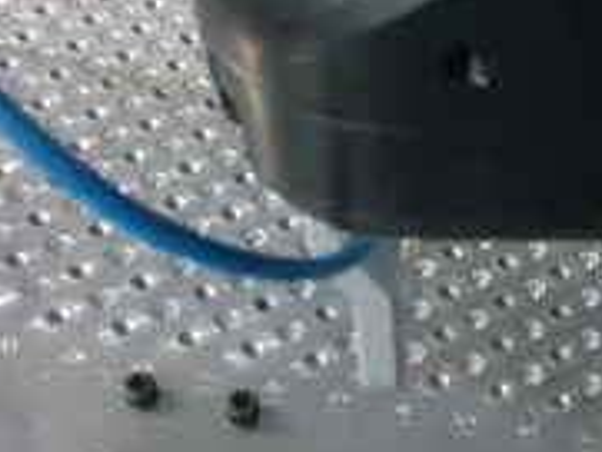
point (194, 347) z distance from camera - 324 millimeters
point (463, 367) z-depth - 326 millimeters
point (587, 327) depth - 340 millimeters
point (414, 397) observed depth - 314 millimeters
